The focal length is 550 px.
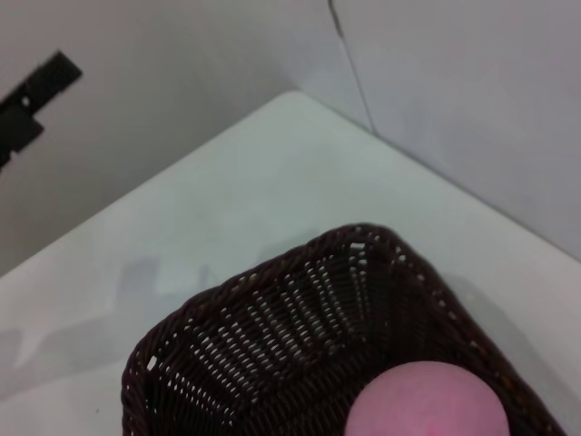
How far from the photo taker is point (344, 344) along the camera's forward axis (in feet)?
1.832

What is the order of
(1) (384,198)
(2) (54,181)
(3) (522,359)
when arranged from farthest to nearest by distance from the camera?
(2) (54,181) > (1) (384,198) > (3) (522,359)

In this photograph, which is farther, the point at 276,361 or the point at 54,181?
the point at 54,181

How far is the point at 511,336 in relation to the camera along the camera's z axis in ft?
1.648

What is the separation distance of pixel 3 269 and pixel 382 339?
2.754ft

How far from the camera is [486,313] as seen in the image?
1.732 ft

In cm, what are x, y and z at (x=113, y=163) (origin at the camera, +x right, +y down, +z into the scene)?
(-34.9, -10.7, 105.5)

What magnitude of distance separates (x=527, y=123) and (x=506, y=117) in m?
0.024

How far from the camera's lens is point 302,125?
866 mm

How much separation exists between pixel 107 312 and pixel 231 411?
0.905 ft

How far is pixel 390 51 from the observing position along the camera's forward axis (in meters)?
0.570

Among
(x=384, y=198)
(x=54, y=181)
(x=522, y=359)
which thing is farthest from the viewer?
(x=54, y=181)

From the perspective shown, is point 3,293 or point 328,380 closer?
point 328,380

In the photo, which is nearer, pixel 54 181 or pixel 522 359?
pixel 522 359

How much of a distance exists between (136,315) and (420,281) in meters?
0.412

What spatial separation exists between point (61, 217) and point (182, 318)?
2.291 ft

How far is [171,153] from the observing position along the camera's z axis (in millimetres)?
1102

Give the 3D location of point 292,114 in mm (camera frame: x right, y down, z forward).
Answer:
(-6, -171, 897)

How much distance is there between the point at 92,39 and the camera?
910mm

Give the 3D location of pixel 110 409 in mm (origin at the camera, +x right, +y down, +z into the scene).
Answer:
(-207, 211, 617)

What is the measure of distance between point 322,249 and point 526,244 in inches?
8.63

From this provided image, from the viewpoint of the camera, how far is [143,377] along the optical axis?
1.487 ft

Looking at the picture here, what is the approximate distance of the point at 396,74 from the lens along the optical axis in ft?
1.939
